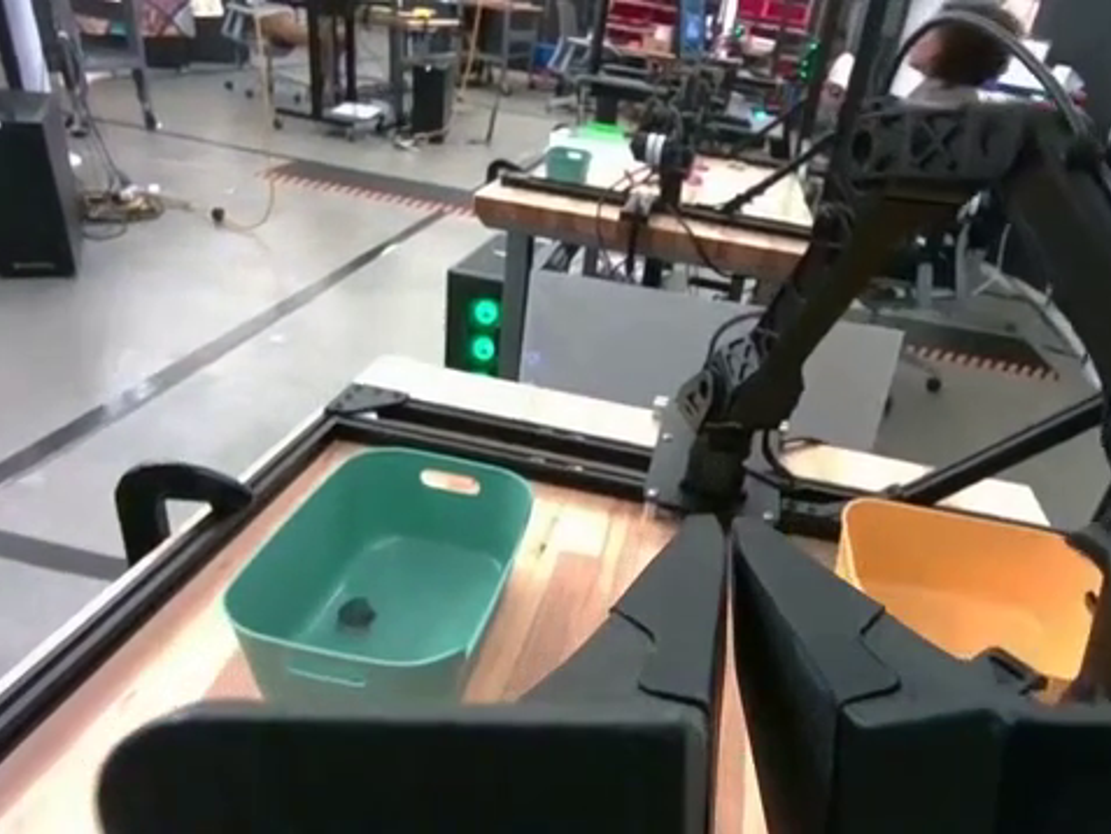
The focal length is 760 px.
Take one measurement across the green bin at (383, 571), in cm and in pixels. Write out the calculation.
Physical size ≈ 15.5 cm
Opposite edges: (271, 539), (487, 621)
Size in the image = √((487 − 271)² + (621 − 539)²) = 231 px
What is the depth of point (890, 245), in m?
0.49
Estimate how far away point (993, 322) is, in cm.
384.8
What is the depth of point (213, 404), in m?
2.38
